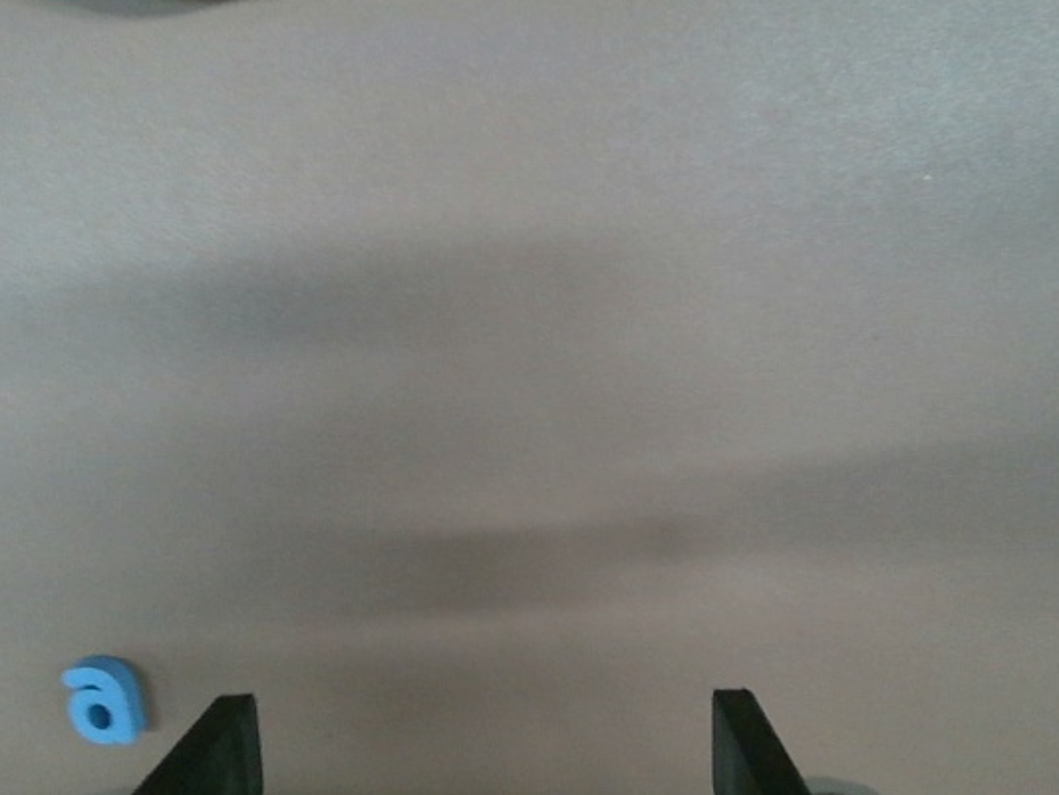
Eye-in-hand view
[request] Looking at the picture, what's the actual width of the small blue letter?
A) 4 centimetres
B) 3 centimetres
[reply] B
